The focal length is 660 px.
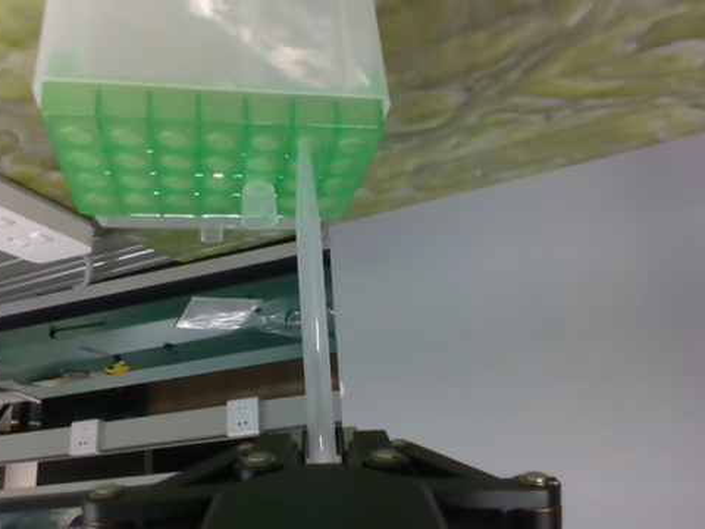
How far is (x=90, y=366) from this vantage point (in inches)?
63.89

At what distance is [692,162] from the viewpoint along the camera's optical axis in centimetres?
71.3

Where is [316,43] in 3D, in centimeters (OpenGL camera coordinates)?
(-1.4, 8.4, -25.1)

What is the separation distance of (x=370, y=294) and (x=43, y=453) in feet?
5.091

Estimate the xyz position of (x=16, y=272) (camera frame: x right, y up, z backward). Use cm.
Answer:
(-36.8, -0.9, -72.2)

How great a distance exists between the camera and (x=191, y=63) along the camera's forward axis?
0.236 metres

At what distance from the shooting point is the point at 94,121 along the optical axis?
0.227 meters

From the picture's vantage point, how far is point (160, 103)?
230 millimetres

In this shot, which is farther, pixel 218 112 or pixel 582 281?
pixel 582 281

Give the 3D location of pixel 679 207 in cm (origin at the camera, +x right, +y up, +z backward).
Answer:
(34.1, 5.9, -70.6)

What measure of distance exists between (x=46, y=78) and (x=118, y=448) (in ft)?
5.877

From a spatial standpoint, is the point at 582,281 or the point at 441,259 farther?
the point at 441,259

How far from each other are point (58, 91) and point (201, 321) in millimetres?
1123

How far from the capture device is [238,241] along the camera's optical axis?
705 mm

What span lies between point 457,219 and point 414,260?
69mm

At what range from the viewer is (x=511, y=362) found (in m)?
0.721

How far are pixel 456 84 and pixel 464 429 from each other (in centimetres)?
39.9

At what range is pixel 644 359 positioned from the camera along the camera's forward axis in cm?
67.9

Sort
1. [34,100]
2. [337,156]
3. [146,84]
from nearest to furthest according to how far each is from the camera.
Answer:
[146,84] < [337,156] < [34,100]

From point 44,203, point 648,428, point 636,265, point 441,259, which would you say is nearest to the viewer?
point 44,203

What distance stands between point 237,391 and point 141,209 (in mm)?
2036

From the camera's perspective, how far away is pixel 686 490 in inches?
25.12

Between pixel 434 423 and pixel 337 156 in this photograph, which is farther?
pixel 434 423
